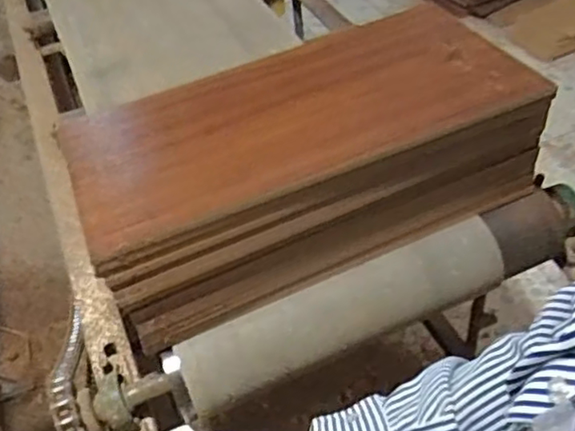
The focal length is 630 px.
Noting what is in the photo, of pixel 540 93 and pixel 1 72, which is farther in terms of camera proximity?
pixel 1 72

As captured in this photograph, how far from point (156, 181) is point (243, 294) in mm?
157

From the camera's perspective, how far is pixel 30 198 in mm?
1971

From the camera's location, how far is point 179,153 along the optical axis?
669mm

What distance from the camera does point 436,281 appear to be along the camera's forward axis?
75.9 cm

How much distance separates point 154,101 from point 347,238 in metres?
0.282

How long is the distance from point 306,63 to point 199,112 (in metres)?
0.157

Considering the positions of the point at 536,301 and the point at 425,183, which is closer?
the point at 425,183

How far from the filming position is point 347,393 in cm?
149.7

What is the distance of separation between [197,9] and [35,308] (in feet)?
2.898

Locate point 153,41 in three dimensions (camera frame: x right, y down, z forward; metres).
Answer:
(-0.258, -0.336, 1.192)

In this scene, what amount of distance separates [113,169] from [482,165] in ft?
1.358

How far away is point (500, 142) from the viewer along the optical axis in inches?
28.05

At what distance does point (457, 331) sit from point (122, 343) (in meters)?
0.784

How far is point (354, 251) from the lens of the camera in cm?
72.2

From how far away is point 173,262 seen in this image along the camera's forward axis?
1.982ft

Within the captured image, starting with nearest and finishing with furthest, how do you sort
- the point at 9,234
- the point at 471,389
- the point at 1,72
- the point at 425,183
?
1. the point at 471,389
2. the point at 425,183
3. the point at 9,234
4. the point at 1,72

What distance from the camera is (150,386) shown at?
70.3cm

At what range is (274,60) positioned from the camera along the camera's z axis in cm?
79.2

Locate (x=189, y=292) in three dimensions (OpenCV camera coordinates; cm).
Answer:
(-10.0, 7.9, 64.4)

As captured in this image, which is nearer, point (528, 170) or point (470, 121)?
point (470, 121)

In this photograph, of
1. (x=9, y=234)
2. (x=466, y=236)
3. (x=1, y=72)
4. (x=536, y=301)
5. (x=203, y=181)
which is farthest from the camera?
(x=1, y=72)

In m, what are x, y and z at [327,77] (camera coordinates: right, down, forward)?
(0.048, -0.167, 0.756)
